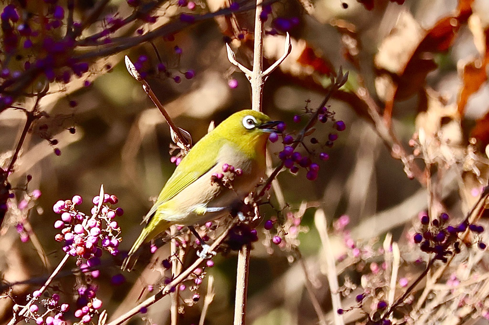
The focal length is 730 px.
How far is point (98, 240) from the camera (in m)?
0.315
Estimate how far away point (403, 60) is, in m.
0.433
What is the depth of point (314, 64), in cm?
43.1
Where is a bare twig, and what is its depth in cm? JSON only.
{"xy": [172, 127], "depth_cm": 35.8}
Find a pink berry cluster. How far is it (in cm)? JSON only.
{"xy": [306, 159], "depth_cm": 31.4}
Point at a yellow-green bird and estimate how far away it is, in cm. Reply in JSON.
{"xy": [199, 171], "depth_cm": 39.8}
